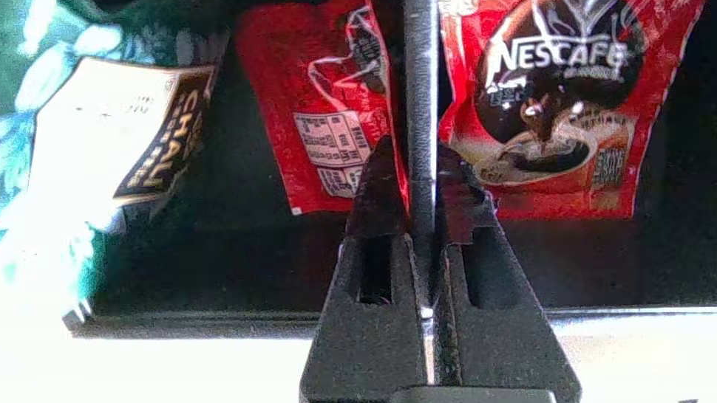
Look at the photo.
How far away does the point at (x=616, y=20) sit from the point where this was shot? A rough figure will do.
Answer: 6in
Ranking the point at (x=668, y=289) and the point at (x=216, y=203) by distance from the camera, which comes out farther?
Answer: the point at (x=216, y=203)
Tell me how far into the scene the point at (x=647, y=63) sits, measured from the camera. A rough figure will do.
Answer: 6in
Please give distance of the point at (x=332, y=146) from the point at (x=216, y=203). A rough figure will do.
Answer: 2in
